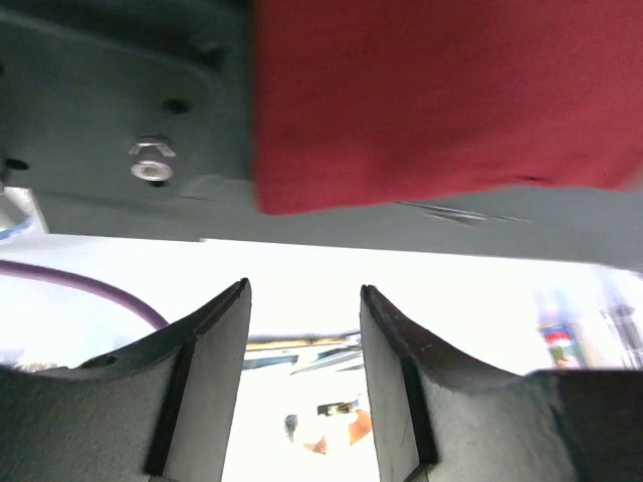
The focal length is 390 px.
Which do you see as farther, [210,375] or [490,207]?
[490,207]

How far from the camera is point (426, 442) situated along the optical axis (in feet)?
0.196

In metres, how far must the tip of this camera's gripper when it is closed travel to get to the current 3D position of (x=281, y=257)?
0.094

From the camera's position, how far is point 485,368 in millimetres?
69

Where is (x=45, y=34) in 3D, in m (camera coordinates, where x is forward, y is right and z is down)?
(0.086, -0.061, -0.046)

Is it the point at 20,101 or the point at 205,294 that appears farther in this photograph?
the point at 205,294

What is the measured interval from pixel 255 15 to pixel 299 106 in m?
0.033

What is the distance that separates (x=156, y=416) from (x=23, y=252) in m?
0.168

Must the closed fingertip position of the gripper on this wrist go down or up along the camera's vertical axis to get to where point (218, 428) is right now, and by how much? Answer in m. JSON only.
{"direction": "down", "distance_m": 0.032}

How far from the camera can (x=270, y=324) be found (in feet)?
1.399

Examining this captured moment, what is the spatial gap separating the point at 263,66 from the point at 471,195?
0.126 m

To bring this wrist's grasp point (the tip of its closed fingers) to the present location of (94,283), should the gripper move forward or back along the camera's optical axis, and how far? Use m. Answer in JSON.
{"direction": "forward", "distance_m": 0.032}

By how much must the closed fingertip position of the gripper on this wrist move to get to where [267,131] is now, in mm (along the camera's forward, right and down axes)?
(-18, -12, -55)

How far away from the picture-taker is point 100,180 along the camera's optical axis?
0.453 ft

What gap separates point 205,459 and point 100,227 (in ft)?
0.398

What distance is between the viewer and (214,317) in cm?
10.4

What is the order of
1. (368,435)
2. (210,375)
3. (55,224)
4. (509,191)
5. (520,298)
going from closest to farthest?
(210,375), (55,224), (509,191), (520,298), (368,435)

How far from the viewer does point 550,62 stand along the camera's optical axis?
4.79 inches

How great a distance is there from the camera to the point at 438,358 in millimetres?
77

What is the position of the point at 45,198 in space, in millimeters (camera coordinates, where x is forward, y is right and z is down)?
(147, -104, -17)

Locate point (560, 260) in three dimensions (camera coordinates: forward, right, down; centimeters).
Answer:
(33.5, 20.6, 1.4)

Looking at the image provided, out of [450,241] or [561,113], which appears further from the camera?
[450,241]

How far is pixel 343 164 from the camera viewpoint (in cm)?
15.4

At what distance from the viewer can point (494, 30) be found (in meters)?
0.108

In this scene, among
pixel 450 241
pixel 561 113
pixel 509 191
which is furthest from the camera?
pixel 450 241

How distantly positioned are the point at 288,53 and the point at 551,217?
20.0cm

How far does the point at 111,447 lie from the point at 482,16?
126 mm
